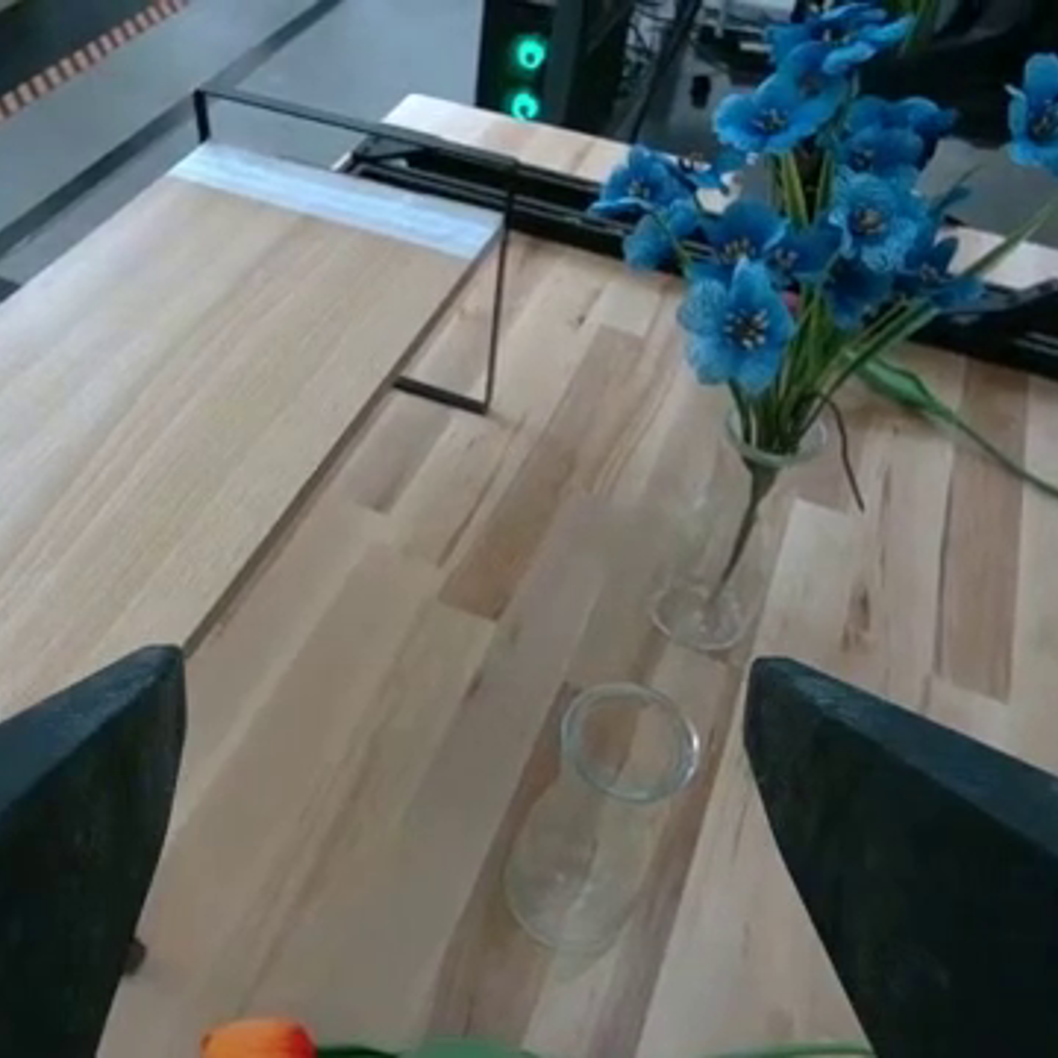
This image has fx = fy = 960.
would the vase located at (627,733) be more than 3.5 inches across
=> No
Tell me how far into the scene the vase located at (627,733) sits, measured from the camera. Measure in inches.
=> About 14.2 inches
